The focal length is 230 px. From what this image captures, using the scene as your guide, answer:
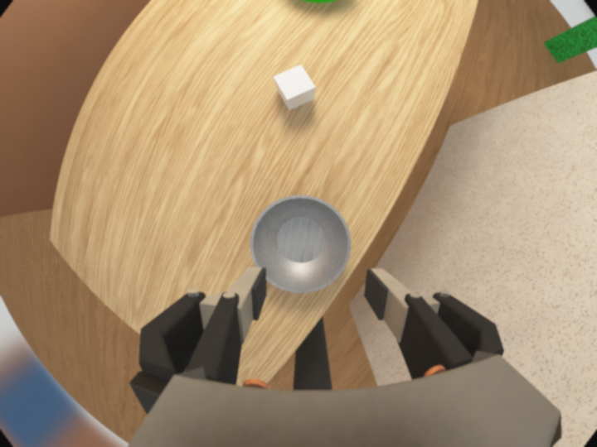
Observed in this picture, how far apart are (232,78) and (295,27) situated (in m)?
0.11

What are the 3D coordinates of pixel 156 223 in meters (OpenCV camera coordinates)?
(-0.185, 0.001, 0.254)

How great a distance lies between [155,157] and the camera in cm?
24.2

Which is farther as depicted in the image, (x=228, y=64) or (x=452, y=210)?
(x=452, y=210)

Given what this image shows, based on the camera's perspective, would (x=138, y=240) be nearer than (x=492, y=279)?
Yes

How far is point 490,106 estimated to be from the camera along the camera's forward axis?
0.82 meters

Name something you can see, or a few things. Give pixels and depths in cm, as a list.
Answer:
- bowl [300, 243]: 24.8 cm
- cube [295, 87]: 19.8 cm

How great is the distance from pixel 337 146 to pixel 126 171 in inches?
11.15

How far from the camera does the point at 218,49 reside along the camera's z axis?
0.22 meters

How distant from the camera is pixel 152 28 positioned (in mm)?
211

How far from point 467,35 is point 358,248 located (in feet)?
1.30

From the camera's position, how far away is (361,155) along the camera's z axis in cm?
23.6

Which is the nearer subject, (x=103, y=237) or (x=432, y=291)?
(x=103, y=237)

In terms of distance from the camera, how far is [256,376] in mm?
283

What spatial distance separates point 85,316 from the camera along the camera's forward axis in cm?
109.7

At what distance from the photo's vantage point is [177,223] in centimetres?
25.3

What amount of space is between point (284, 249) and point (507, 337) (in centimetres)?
43.4

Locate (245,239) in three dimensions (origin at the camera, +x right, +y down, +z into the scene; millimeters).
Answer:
(-60, 19, 253)
